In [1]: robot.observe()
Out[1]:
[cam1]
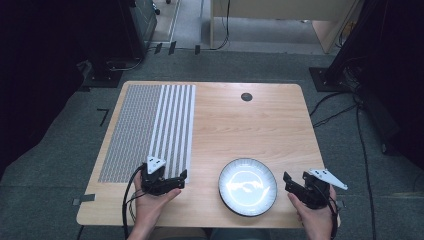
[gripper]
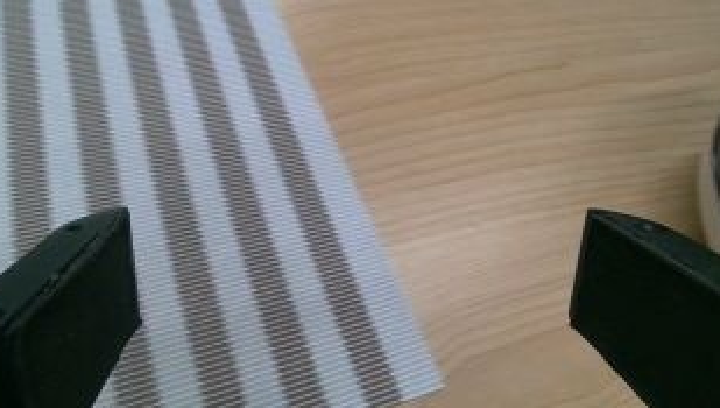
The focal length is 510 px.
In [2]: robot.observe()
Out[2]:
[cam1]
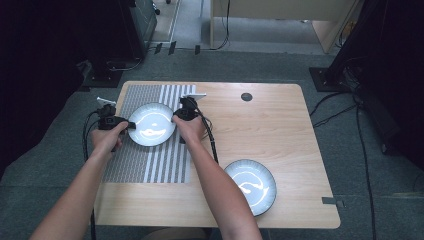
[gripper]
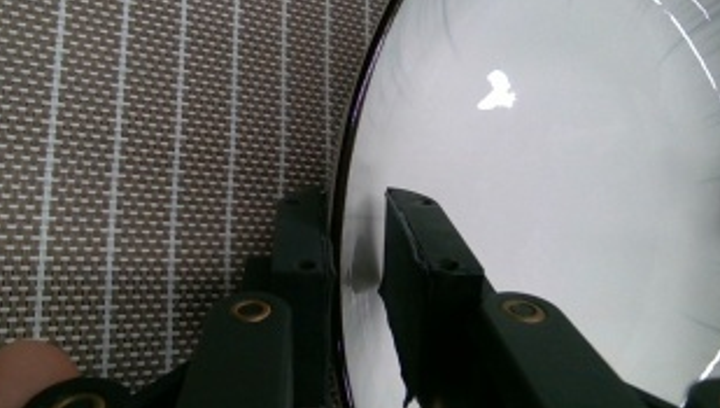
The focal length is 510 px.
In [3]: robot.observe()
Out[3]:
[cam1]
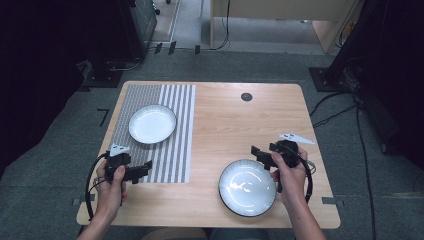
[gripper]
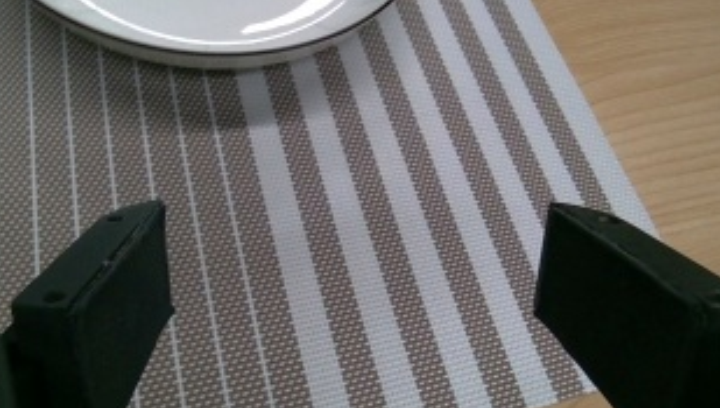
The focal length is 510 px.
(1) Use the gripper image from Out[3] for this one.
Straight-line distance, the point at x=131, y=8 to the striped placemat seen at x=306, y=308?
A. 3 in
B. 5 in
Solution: B
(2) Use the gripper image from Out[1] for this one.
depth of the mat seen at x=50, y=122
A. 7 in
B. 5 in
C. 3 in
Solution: A
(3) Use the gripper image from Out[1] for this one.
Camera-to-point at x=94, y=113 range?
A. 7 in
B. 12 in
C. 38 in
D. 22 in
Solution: A
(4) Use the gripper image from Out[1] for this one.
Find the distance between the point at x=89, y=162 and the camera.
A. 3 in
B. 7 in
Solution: B
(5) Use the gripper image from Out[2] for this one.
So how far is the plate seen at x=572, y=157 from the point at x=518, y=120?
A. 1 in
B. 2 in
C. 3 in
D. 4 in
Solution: A
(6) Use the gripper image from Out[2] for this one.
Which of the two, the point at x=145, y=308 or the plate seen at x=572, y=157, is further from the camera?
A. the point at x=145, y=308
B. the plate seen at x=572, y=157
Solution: B
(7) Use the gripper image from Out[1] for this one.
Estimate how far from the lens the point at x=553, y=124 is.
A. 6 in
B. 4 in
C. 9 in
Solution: C
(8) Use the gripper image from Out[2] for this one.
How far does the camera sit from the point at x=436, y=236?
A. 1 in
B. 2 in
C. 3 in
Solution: C
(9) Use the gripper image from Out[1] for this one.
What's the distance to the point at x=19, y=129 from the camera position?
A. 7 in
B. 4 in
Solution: A
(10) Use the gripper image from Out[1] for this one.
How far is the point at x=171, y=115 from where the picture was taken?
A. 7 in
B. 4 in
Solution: A
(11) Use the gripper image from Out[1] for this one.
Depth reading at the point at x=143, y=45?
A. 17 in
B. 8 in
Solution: B
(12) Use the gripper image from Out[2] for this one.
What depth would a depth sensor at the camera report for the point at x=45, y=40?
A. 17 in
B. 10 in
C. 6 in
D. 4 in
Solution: D
